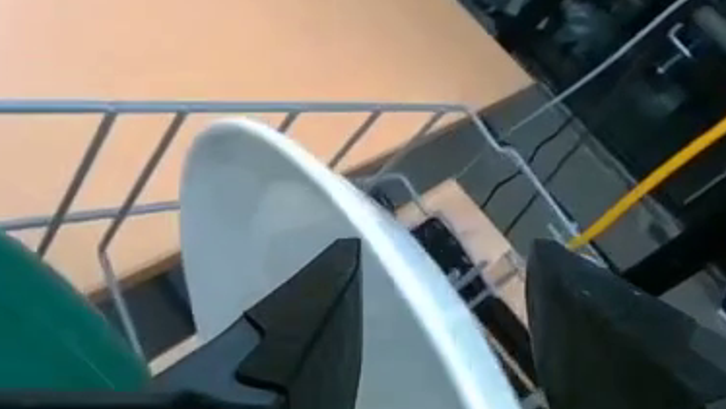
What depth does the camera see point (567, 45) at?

112.8 inches

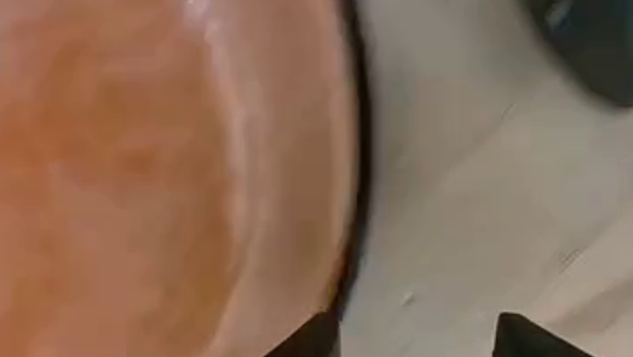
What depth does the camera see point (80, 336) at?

5.6 inches

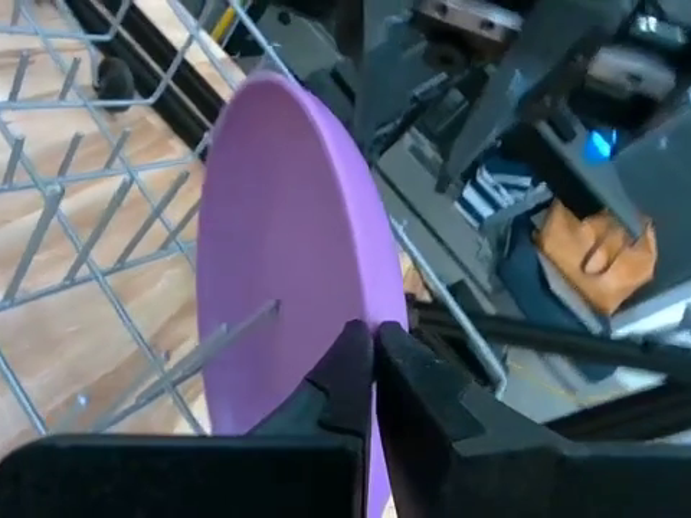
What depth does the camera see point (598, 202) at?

29.9 inches

